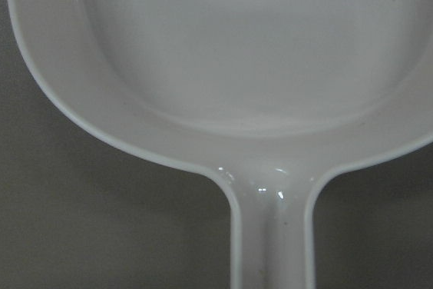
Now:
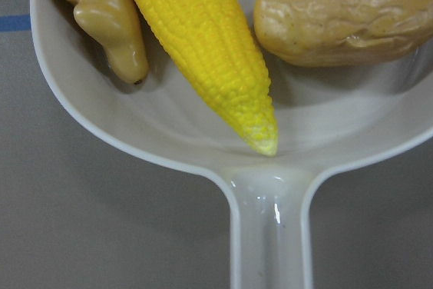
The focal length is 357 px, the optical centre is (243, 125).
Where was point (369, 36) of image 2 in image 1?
moved
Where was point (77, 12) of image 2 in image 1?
out of view
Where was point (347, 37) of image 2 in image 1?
moved
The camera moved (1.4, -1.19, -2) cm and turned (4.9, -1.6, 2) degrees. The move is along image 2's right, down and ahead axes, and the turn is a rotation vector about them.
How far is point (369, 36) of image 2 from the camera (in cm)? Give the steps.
Match in image 1: it moved, so can't triangulate
Depth by eye ≈ 15.6 cm
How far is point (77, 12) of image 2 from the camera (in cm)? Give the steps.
Match in image 1: out of view, so can't triangulate
Depth by eye ≈ 16.9 cm
